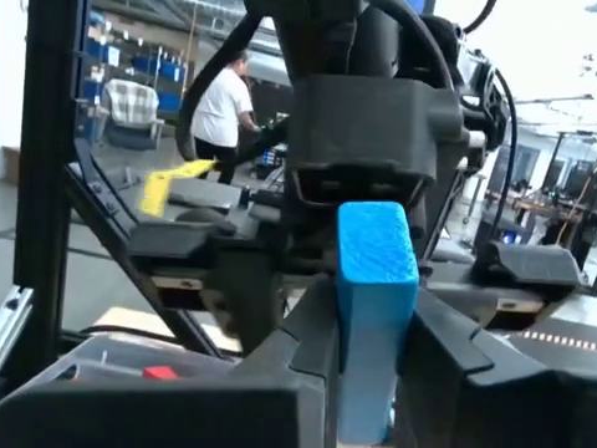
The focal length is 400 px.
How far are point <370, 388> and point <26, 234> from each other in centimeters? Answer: 40.9 centimeters.
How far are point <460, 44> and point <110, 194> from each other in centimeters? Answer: 34.5 centimeters.
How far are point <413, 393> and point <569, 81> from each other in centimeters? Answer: 513.0 centimeters.
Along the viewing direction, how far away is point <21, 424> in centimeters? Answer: 3.8 centimeters.
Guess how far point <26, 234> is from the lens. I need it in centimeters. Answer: 39.8 centimeters.
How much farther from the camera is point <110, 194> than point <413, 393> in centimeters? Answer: 33.0 centimeters.
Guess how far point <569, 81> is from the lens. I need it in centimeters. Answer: 406.1 centimeters.
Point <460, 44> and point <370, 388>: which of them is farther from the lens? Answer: Point <460, 44>.
